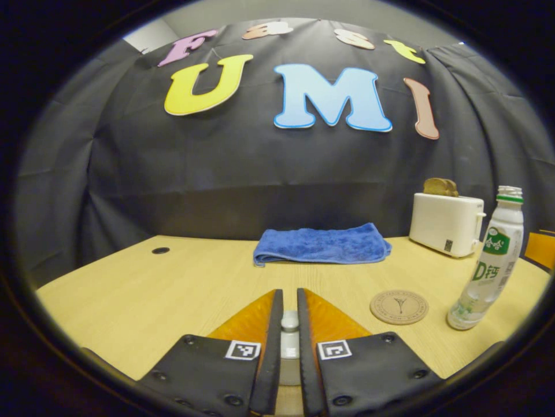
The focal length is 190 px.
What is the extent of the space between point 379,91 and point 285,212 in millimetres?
591

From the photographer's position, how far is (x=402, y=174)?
48.1 centimetres

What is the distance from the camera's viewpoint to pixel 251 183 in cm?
54.7

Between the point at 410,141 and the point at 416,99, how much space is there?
0.749 ft

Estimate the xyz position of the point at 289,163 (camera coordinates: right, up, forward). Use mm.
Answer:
(36, 150, 526)

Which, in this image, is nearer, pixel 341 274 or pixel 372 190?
pixel 341 274

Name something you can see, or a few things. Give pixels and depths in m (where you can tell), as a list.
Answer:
- water bottle (488, 260)
- round brown coaster (399, 307): 0.179 m
- folded blue towel (321, 245): 0.447 m
- teapot lid (289, 320): 0.090 m
- white toaster (447, 223)
- pale wood worktop (147, 289): 0.252 m

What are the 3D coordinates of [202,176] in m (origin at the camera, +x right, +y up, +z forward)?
(-0.243, 0.118, 0.552)

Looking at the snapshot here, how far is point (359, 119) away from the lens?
463mm

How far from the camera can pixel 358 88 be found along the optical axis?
0.45 metres

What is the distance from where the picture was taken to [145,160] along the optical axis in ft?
1.78

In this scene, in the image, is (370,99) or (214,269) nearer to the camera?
(214,269)

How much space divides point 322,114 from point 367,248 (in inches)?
17.81

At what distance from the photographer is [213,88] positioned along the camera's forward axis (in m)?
0.50

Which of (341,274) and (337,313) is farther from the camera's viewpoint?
(341,274)

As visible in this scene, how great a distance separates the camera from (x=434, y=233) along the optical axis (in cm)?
34.4

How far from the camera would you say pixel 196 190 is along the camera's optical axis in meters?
0.56

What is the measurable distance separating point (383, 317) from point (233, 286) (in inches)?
10.22
